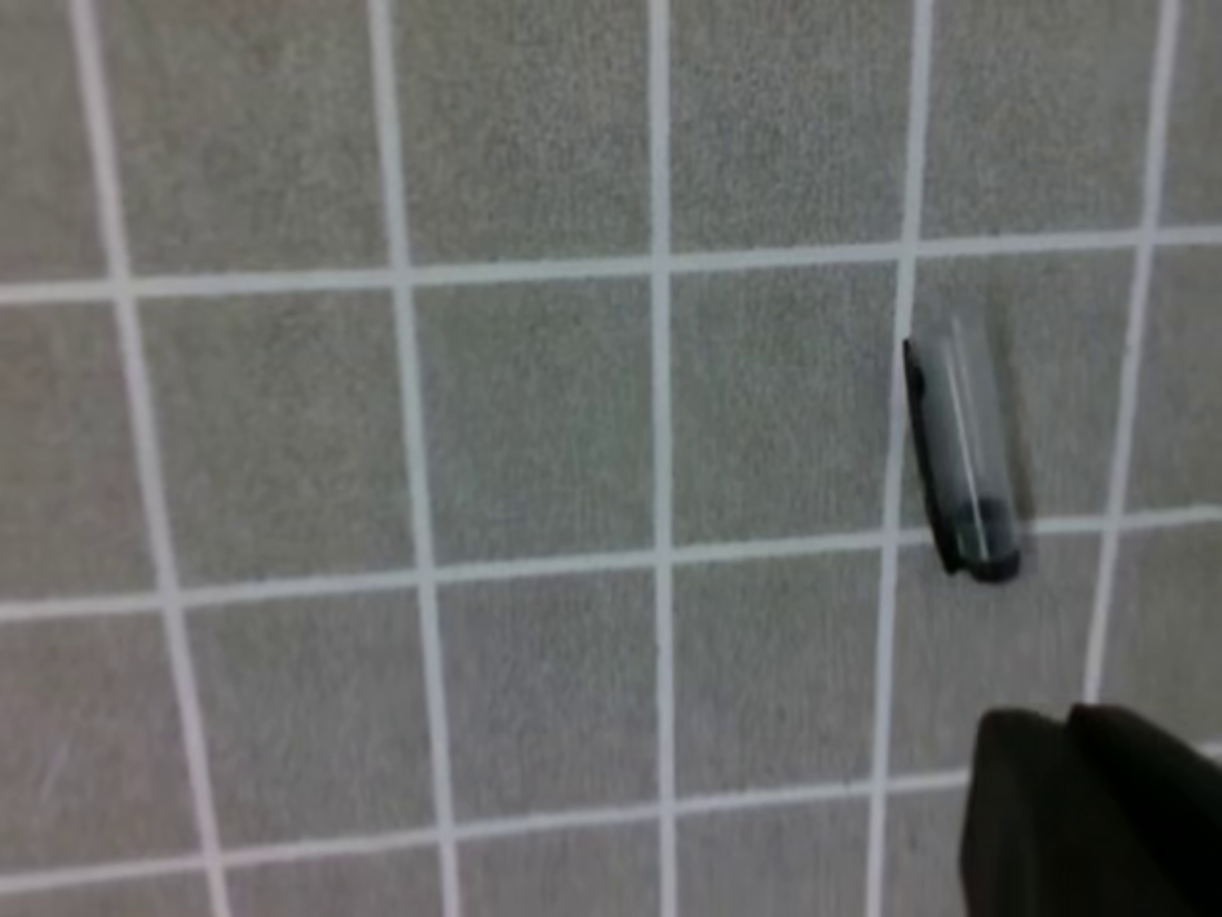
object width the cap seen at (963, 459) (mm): 14
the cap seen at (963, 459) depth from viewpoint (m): 0.186
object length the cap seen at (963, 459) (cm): 4.3
